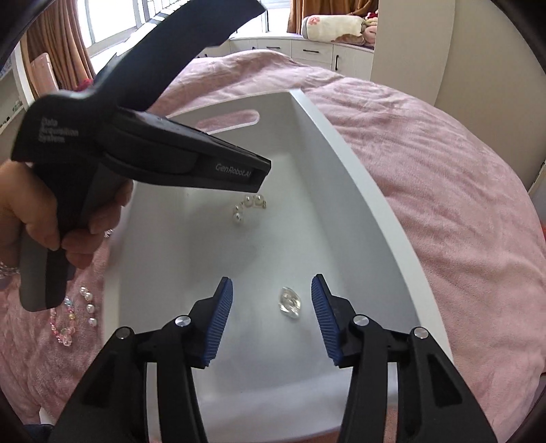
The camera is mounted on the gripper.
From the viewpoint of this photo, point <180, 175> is 0.071 metres away.
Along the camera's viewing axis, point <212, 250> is 0.214 metres out.
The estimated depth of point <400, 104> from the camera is 0.389 metres.
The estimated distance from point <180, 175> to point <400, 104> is 0.556 metres.
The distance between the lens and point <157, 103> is 0.365 metres.
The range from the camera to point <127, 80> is 0.047 metres.
